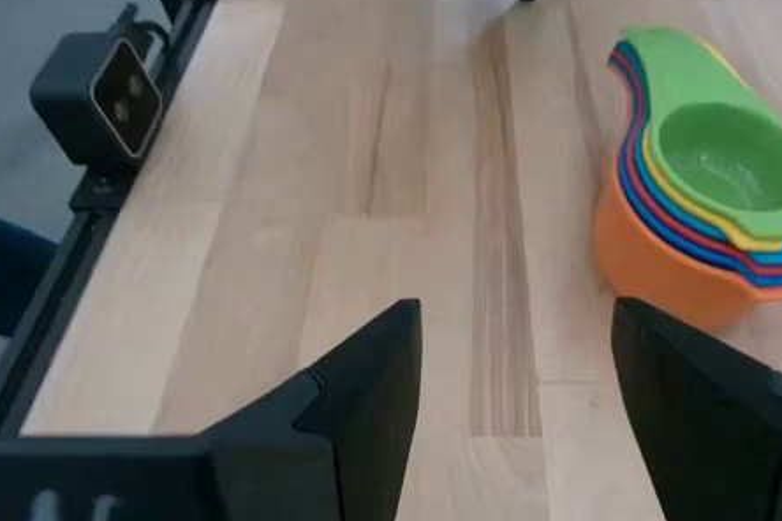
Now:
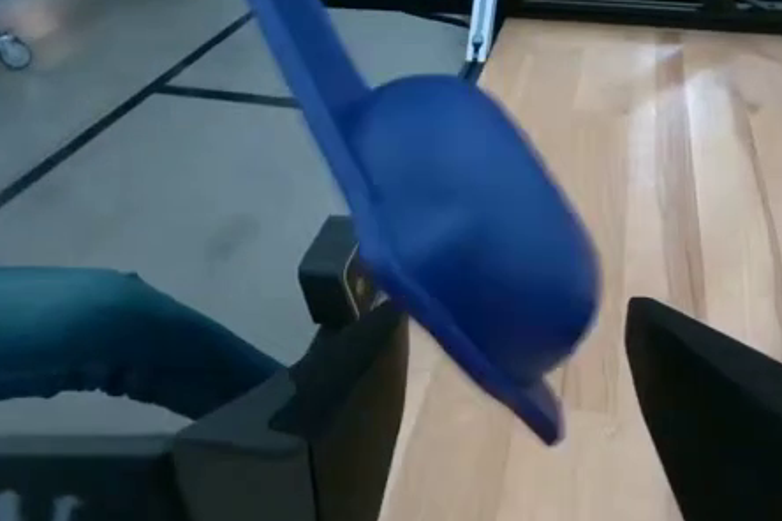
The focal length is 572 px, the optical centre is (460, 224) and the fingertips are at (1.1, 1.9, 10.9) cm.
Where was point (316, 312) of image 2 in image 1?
[71, 148]
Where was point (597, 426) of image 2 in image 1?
[408, 229]
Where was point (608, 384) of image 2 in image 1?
[420, 187]
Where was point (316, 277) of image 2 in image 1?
[55, 101]
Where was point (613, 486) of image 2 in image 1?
[423, 277]
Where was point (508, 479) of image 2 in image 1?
[313, 285]
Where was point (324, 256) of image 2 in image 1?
[63, 74]
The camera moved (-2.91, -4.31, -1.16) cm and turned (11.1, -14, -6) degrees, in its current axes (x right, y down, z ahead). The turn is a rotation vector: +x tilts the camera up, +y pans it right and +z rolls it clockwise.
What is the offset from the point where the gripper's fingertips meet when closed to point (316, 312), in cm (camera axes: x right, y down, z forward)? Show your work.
Same point in image 1: (71, 148)
Lens distortion: small
With the camera's turn undone = (71, 148) rotated by (-11.1, 14, 6) degrees = (255, 234)
Shift in y = 234 - 312 = -78 px
Pixels from centre = 234 - 224 = 10 px
Depth = (focal length * move down - pixels from centre * move ahead) / shift = (572 * (-4.31) - 10 * (-1.16)) / (-78) = (-2465.32 - (-11.6)) / (-78) = -2453.72 / (-78) = 31.5 cm
Right of the camera = (x - centre x) * depth / focal length = (316 - 460) * 31.5 / 572 = -7.9 cm
Down from the camera = (y - centre y) * depth / focal length = (312 - 224) * 31.5 / 572 = 4.8 cm
Offset = (right, down, depth) - fingertips = (-7.9, 4.8, 31.5) - (1.1, 1.9, 10.9) = (-9.0, 2.9, 20.6) cm
Would closing now pinch that exact spot? no
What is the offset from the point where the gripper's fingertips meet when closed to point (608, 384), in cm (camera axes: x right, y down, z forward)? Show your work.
Same point in image 1: (420, 187)
Lens distortion: small
With the camera's turn undone = (420, 187) rotated by (-11.1, 14, 6) degrees = (559, 302)
Shift in y = 302 - 384 = -82 px
Pixels from centre = 302 - 224 = 78 px
Depth = (focal length * move down - pixels from centre * move ahead) / shift = (572 * (-4.31) - 78 * (-1.16)) / (-82) = (-2465.32 - (-90.48)) / (-82) = -2374.84 / (-82) = 29.0 cm
Right of the camera = (x - centre x) * depth / focal length = (608 - 460) * 29.0 / 572 = 7.5 cm
Down from the camera = (y - centre y) * depth / focal length = (384 - 224) * 29.0 / 572 = 8.1 cm
Offset = (right, down, depth) - fingertips = (7.5, 8.1, 29.0) - (1.1, 1.9, 10.9) = (6.4, 6.2, 18.1) cm
Would closing now pinch that exact spot? no
